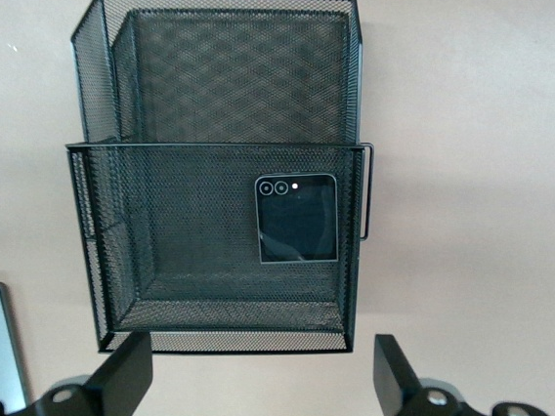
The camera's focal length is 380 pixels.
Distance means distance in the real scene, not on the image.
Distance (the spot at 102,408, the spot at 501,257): 514 millimeters
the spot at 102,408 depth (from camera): 114 millimeters
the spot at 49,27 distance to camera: 433 millimeters
